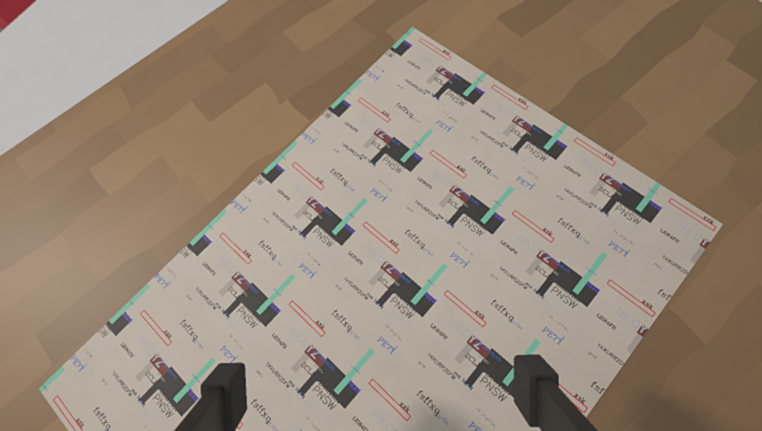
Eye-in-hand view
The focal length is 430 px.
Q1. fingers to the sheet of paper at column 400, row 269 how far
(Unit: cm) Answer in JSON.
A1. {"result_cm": 7.8}

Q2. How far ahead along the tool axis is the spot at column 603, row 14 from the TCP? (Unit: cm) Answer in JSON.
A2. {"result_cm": 12.6}

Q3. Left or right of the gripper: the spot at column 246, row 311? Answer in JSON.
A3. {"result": "left"}

